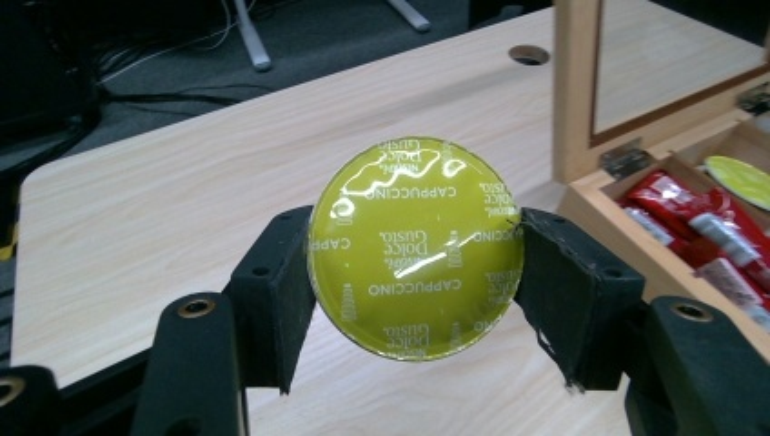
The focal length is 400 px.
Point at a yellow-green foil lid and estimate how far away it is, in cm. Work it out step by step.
Pixel: (414, 242)
Opposite edges: (414, 138), (414, 360)
Size in the image = 360 − 138 = 222 px
Physical size ≈ 4.7 cm
Distance = focal length × physical size ÷ size in the image = 400 × 4.7 ÷ 222 = 8.5 cm
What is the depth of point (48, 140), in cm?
147.6
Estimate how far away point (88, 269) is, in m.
0.303
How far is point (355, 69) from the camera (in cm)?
47.4
